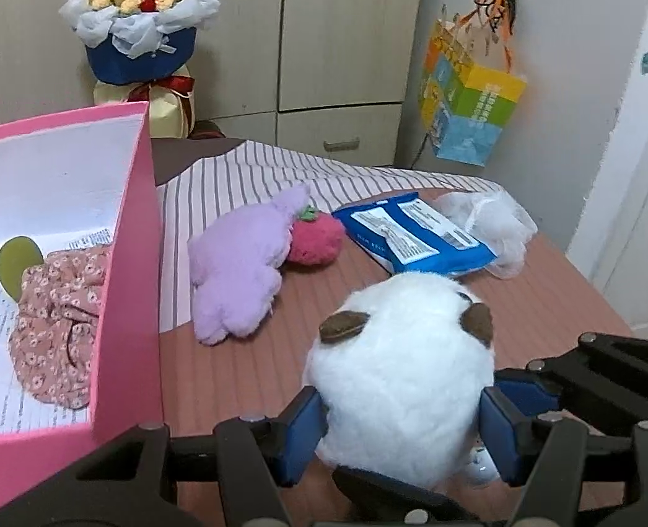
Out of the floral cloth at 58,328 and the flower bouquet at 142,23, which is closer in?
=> It's the floral cloth.
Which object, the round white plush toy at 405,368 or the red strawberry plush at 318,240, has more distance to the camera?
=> It would be the red strawberry plush.
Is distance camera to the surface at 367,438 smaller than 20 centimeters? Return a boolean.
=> True
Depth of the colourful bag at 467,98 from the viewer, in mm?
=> About 741 millimeters from the camera.
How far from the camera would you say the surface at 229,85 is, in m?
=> 0.995 meters or so.
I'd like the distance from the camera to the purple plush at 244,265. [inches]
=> That's 11.4 inches.
